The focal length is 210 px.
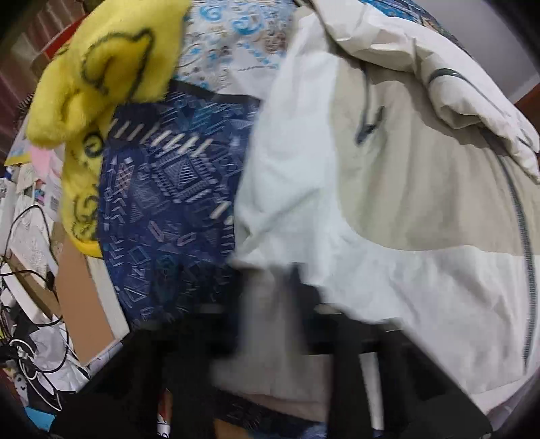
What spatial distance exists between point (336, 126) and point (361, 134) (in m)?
0.03

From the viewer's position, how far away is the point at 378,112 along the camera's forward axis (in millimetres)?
156

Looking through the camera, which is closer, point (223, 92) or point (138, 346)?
point (138, 346)

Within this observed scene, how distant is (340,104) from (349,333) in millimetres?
158

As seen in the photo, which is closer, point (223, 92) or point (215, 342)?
point (215, 342)

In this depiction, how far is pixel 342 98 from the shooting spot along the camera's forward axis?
145 mm

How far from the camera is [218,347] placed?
60mm

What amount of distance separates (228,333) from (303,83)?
0.530ft

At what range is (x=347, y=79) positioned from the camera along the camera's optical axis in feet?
0.49

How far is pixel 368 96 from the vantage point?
0.521ft

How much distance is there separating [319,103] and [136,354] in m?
0.18

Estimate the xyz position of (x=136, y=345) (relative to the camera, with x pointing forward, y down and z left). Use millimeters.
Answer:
(50, 44, 46)

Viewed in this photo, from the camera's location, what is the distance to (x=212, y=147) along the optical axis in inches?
4.83

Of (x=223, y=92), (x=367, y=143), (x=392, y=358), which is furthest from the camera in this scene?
(x=367, y=143)

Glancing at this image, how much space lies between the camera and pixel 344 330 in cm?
6.1

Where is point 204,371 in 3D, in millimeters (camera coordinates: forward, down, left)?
(43, 42, 18)

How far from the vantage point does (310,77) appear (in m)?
0.13

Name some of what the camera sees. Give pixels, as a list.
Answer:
- patchwork bedspread (169, 203)
- yellow plush toy (101, 68)
